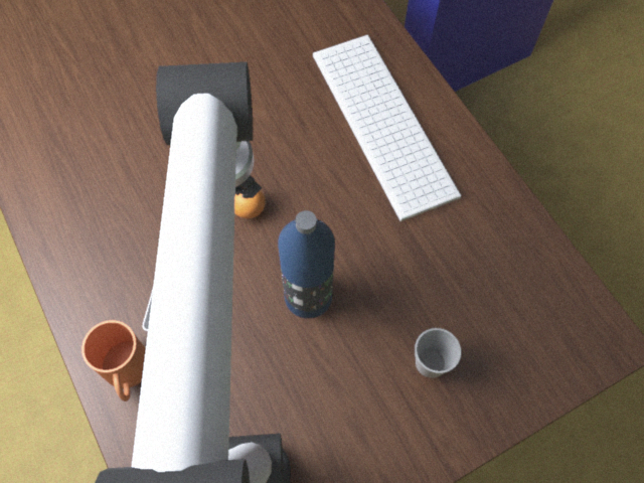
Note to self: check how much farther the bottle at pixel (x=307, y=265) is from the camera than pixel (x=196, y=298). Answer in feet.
1.7 ft
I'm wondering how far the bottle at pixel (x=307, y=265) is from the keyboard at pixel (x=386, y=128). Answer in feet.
1.6 ft
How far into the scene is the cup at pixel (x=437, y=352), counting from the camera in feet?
4.1 ft
